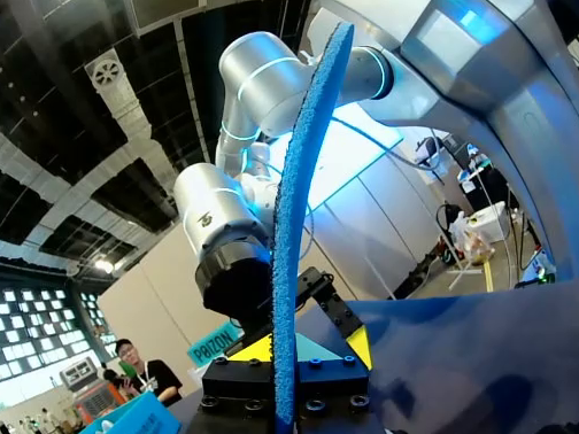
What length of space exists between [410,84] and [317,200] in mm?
1499

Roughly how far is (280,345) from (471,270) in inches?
82.90

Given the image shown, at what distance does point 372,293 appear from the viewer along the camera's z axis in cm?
212.9

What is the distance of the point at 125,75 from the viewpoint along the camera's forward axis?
3.374 m

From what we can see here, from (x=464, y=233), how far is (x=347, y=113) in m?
1.413

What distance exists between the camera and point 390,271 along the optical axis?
2215 millimetres

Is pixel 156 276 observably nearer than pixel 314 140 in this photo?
No

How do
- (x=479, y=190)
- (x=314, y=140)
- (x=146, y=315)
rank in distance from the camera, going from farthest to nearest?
(x=146, y=315) → (x=479, y=190) → (x=314, y=140)

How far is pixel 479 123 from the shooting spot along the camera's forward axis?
37.5cm

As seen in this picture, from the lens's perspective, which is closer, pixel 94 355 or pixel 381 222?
pixel 381 222

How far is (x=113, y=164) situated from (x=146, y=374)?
16.044 ft

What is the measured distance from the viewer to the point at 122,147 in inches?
171.94

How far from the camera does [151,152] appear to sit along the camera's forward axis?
5074mm

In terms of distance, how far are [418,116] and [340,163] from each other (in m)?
1.425

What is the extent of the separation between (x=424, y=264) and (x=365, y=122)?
1.554m

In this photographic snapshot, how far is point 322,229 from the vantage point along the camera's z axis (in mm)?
2202

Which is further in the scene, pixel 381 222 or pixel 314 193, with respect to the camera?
pixel 381 222

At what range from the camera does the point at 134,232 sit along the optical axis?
5949 millimetres

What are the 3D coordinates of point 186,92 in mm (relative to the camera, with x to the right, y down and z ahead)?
(-2401, -3031, 4875)

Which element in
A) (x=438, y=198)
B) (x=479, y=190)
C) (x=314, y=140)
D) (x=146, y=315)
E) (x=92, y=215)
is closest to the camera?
(x=314, y=140)

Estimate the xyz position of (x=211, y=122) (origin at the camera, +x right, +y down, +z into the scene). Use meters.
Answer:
(-2.050, -2.584, 5.953)

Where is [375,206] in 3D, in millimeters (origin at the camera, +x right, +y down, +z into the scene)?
(864, -122, 2354)

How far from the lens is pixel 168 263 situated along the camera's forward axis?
214.3 centimetres
